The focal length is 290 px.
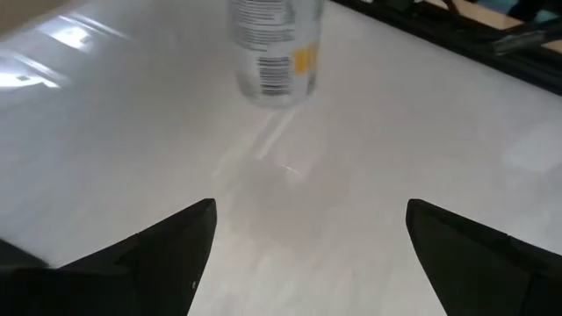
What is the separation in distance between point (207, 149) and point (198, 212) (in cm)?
17.7

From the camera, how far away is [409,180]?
272 mm

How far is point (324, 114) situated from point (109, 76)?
229 mm

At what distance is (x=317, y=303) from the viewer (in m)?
0.203

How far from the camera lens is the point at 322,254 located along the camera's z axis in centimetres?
22.3

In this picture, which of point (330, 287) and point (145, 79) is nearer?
point (330, 287)

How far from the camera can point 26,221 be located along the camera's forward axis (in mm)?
207

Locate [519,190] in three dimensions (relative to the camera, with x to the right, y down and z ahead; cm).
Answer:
(23.7, 2.9, 28.2)

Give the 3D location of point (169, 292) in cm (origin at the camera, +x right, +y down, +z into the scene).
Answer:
(-3.0, 3.5, 7.4)

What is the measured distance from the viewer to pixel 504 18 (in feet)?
1.520

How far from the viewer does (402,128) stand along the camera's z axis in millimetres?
307

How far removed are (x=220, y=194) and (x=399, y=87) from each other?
250 mm

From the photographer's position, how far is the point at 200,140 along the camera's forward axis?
26.6 centimetres

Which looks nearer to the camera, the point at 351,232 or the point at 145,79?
the point at 351,232

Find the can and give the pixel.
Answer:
(274, 53)

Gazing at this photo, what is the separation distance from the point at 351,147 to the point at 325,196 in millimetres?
63

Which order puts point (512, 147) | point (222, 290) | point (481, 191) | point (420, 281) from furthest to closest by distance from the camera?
point (512, 147) > point (481, 191) > point (420, 281) > point (222, 290)

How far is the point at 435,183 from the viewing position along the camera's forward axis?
27.4 cm
